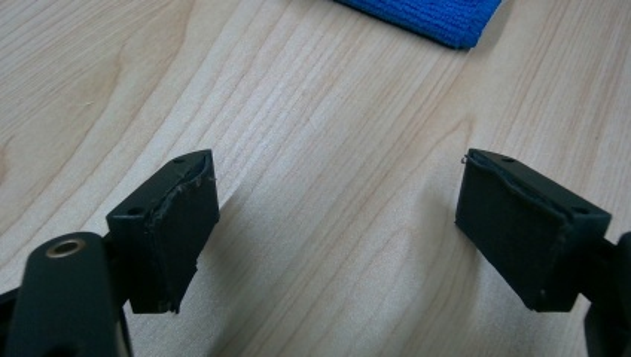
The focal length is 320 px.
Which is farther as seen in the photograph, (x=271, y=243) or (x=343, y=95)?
(x=343, y=95)

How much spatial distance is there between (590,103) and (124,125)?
0.172 m

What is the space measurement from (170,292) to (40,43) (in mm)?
137

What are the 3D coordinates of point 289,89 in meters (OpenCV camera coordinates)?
(-0.010, -0.034, 0.123)

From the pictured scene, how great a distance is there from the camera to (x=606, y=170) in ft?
0.355

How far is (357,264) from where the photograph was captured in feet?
0.313

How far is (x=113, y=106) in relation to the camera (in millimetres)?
120

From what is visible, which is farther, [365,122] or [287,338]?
[365,122]

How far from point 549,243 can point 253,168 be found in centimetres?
8.3

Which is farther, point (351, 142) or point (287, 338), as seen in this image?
point (351, 142)

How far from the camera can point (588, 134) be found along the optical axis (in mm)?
114

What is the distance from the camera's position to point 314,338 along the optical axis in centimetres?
8.7

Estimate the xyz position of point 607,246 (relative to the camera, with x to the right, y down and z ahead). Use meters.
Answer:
(0.056, 0.013, 0.062)

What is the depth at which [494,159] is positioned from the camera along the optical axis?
81mm

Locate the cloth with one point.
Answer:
[423,15]

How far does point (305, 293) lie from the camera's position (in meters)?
0.092

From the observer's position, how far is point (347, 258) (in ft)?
0.315

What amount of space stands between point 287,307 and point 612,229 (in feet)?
0.336
